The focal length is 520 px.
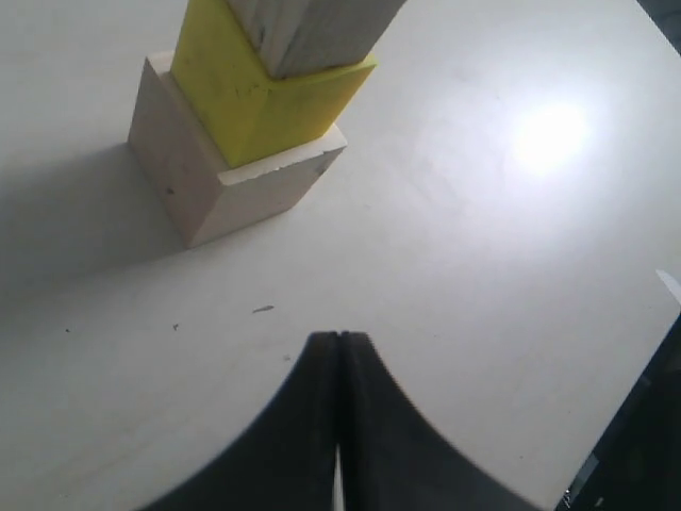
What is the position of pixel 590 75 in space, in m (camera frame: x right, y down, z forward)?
(0.292, -0.182, 0.614)

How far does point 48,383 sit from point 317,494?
0.24 m

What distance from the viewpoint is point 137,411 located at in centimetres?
26.3

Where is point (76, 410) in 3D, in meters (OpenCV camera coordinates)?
(-0.125, 0.085, 0.251)

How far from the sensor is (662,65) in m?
0.71

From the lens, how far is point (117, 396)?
262 millimetres

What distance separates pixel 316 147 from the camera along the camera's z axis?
28.0cm

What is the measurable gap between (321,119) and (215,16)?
0.07 metres

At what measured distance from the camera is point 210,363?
0.29m

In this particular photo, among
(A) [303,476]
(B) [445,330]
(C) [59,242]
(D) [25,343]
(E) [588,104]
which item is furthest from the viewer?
(E) [588,104]

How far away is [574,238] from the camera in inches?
18.79

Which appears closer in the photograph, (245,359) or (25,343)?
(25,343)

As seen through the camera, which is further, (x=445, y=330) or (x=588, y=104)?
(x=588, y=104)

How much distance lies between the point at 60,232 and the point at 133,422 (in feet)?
0.35

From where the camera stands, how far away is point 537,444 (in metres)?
0.37

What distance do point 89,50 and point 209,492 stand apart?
1.115 feet

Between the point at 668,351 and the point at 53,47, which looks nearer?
the point at 53,47

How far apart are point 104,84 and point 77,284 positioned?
0.430ft

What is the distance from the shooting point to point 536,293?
42.8 cm

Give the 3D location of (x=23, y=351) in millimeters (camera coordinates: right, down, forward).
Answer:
(-150, 57, 252)

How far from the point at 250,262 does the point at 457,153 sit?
8.70 inches

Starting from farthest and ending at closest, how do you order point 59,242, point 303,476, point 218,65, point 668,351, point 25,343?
point 668,351, point 59,242, point 25,343, point 218,65, point 303,476

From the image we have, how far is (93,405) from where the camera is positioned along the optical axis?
0.837ft
